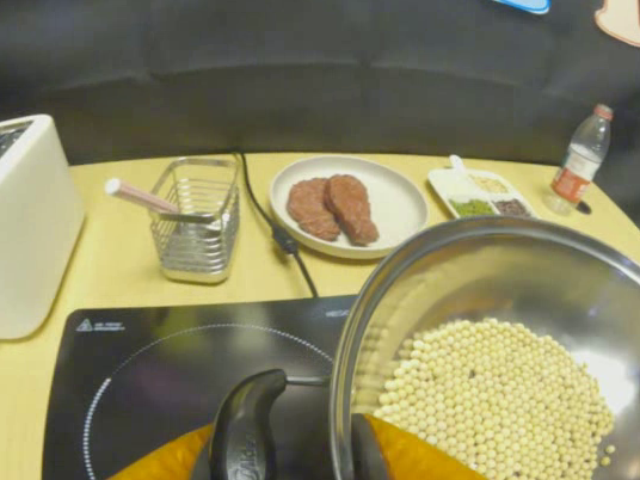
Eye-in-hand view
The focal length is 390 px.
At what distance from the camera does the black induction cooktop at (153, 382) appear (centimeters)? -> I'd estimate 25.4 centimeters.
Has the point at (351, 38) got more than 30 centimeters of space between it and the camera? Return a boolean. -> true
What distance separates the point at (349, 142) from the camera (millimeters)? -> 642 millimeters.
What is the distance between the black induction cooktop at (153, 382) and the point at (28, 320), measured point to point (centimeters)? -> My estimate is 17.5 centimeters.
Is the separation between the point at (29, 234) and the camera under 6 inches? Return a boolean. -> false
